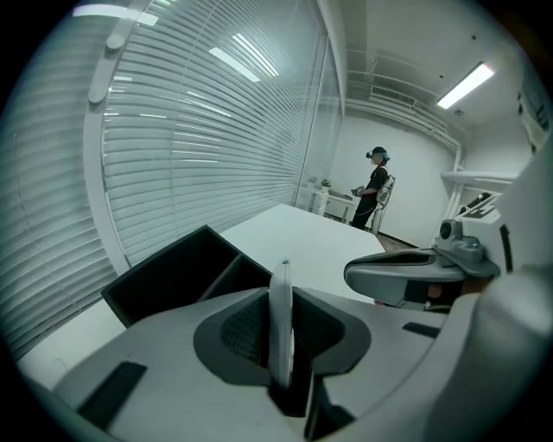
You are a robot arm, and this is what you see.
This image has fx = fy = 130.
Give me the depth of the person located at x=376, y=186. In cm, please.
About 140.6 centimeters
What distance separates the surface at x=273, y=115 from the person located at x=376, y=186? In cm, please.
About 158.8 centimeters
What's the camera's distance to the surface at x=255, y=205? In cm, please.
About 59.7 centimeters
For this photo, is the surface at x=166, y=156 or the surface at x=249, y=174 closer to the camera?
The surface at x=166, y=156
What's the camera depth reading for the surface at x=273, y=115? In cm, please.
About 45.7 centimeters
